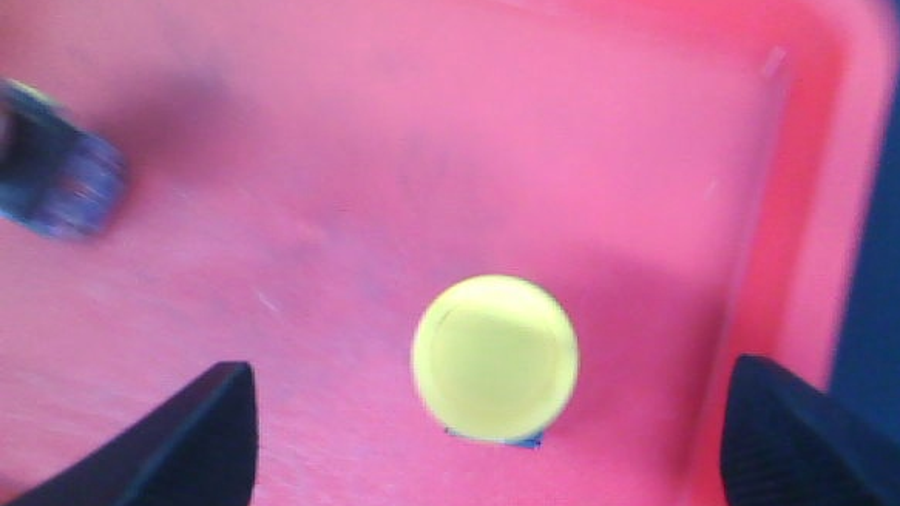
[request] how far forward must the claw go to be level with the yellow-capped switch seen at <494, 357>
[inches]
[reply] approx. 2.5 inches
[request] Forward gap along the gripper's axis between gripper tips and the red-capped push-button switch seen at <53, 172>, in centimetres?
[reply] approx. 12.6 centimetres
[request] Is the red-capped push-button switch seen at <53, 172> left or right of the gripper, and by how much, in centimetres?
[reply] 13.4 centimetres left
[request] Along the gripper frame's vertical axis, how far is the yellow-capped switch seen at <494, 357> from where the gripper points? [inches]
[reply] 1.1 inches down
